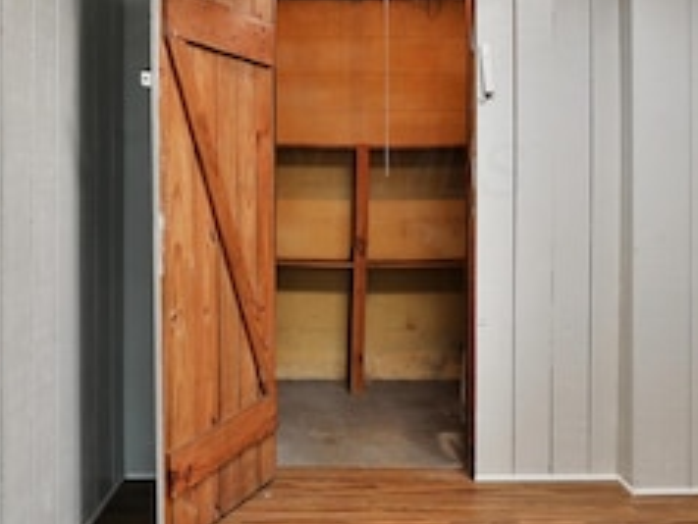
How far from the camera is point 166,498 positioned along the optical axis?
281 centimetres

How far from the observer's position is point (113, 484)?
347 cm

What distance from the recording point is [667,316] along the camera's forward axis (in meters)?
3.37

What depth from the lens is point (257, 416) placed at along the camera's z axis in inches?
133

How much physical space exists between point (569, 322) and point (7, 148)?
84.8 inches

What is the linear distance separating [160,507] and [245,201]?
42.6 inches

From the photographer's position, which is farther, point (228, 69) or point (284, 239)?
point (284, 239)

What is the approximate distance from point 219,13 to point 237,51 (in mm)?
177

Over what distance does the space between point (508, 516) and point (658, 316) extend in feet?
2.93

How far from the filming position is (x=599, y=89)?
3.41 m

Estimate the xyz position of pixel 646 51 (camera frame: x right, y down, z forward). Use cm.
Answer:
(108, -77, 328)

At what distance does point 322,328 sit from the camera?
4.92m

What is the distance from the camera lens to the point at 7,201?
2.22 metres

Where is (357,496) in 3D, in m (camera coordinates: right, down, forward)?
(0.03, 0.82, 3.37)

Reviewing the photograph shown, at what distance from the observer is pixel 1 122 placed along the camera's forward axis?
7.12ft

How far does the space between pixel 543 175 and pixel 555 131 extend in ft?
0.56

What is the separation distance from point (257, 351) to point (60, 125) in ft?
3.81

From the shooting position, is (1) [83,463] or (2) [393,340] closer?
(1) [83,463]

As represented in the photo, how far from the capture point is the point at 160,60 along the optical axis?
268 centimetres

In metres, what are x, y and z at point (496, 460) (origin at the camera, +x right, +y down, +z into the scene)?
(0.55, 0.73, 3.53)
